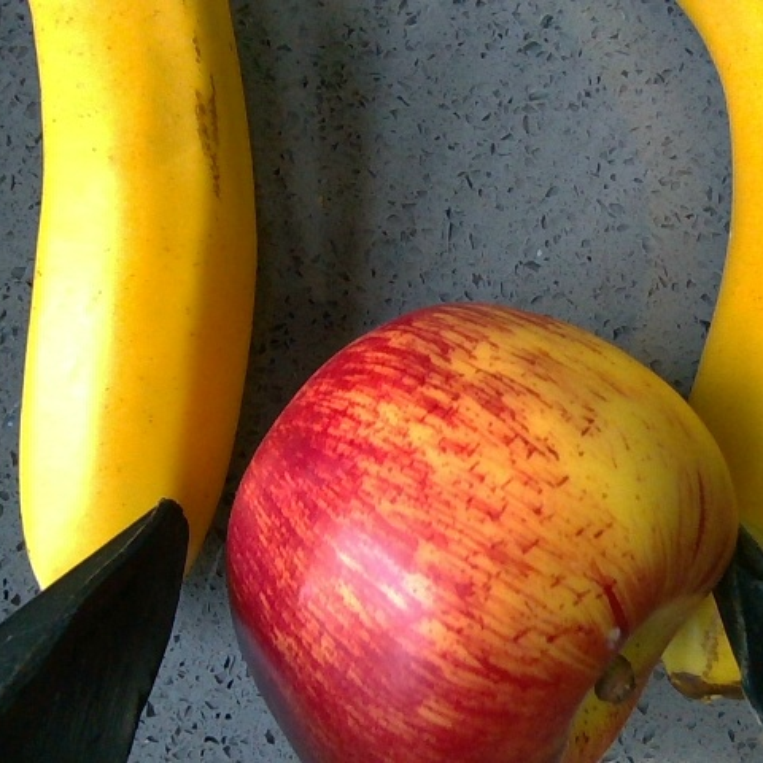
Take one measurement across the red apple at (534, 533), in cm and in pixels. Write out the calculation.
True size ≈ 7.0 cm
Opposite edges: (228, 533), (736, 533)
Size in the image = 736 − 228 = 508 px
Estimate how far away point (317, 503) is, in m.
0.08
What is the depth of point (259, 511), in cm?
8.4
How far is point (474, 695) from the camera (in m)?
0.07
